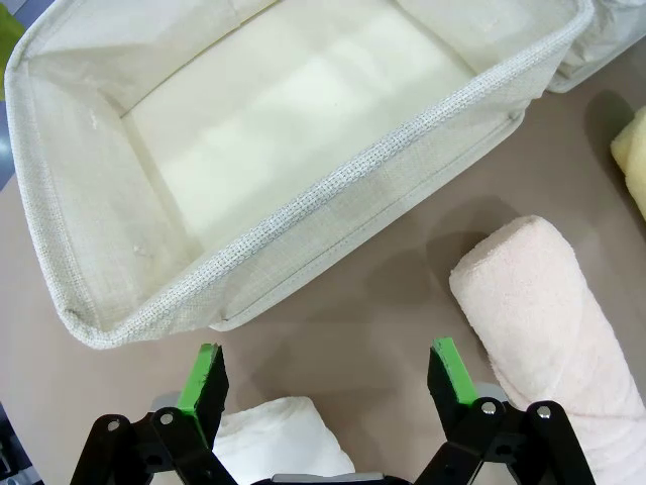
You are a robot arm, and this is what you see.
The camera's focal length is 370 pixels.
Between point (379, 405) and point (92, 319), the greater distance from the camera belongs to point (379, 405).
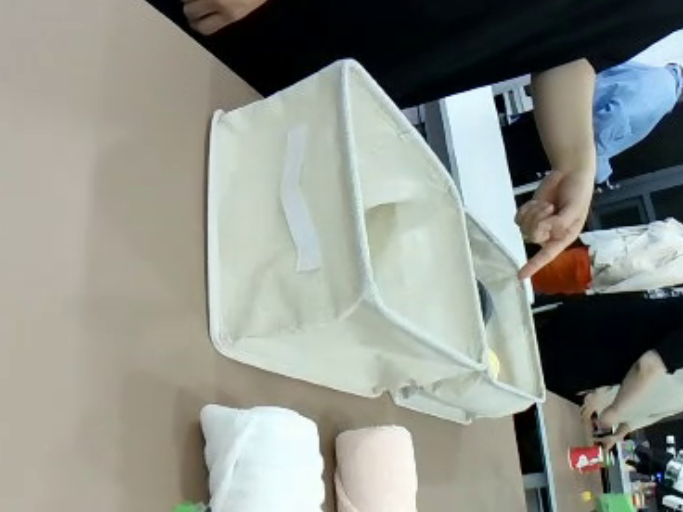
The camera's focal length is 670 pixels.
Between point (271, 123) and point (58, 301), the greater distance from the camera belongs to point (271, 123).
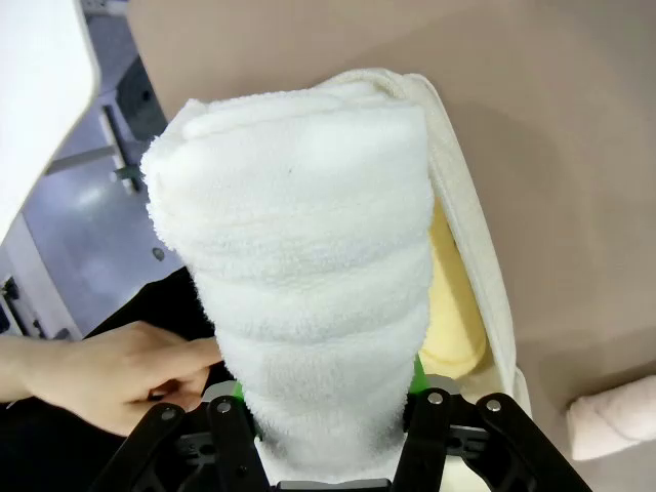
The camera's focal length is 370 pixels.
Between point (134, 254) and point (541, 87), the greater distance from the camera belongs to point (134, 254).
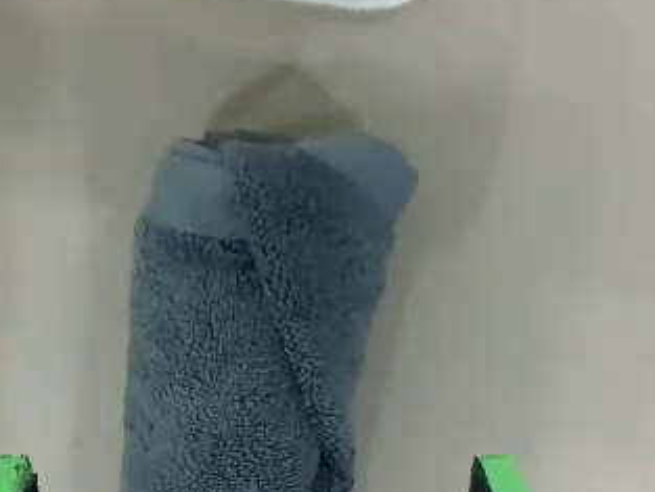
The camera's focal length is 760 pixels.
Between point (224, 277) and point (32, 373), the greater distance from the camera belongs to point (32, 373).
